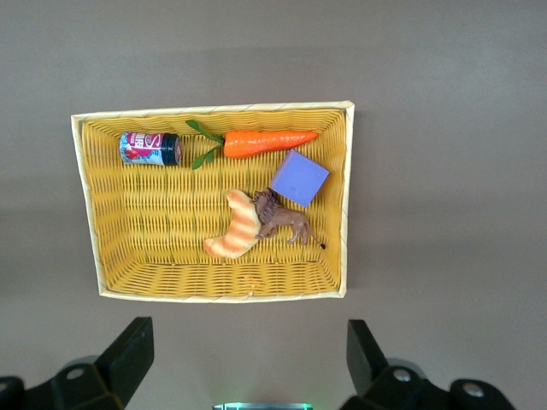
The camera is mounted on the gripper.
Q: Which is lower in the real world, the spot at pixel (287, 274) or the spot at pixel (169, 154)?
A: the spot at pixel (287, 274)
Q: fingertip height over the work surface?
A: approximately 15.1 inches
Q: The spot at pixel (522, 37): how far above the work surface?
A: approximately 0.0 inches
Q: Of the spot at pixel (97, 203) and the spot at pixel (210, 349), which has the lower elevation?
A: the spot at pixel (210, 349)
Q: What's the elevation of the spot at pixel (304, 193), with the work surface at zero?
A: approximately 2.5 inches
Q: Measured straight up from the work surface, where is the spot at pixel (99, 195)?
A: approximately 1.8 inches
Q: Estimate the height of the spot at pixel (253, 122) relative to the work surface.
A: approximately 1.6 inches
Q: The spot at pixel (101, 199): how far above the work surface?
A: approximately 1.7 inches
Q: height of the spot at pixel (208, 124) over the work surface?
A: approximately 1.6 inches
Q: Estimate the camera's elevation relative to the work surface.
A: approximately 20.8 inches
